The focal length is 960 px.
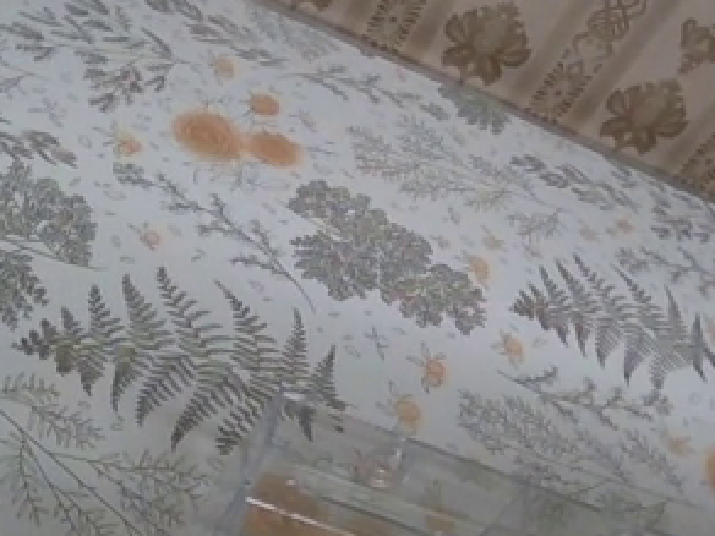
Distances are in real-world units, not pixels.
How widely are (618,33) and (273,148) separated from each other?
0.295 metres

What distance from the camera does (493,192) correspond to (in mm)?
638

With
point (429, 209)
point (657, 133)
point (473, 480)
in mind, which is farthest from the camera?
point (657, 133)

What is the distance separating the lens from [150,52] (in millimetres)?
578

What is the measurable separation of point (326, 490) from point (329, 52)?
1.116 ft

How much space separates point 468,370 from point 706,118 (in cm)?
35.7

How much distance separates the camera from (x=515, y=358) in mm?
543

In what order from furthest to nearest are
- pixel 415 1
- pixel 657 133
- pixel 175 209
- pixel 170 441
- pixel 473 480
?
pixel 657 133 > pixel 415 1 > pixel 175 209 > pixel 473 480 > pixel 170 441

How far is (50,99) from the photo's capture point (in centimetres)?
51.6

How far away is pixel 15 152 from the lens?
0.480 metres

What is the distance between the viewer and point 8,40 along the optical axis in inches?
20.94

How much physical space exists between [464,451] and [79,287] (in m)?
0.206

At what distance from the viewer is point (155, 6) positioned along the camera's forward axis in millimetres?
612

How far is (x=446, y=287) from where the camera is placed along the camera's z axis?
1.829 ft

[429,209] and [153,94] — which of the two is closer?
[153,94]

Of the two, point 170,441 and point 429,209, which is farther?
point 429,209

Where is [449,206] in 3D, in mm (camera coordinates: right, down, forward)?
(57, -39, 608)

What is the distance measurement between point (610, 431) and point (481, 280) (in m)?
0.115

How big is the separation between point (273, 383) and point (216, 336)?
0.035 metres

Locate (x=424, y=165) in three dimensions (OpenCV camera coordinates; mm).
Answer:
(43, -67, 626)

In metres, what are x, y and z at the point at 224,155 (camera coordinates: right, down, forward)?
(-0.077, -0.065, 0.547)

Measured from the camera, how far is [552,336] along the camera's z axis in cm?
57.0
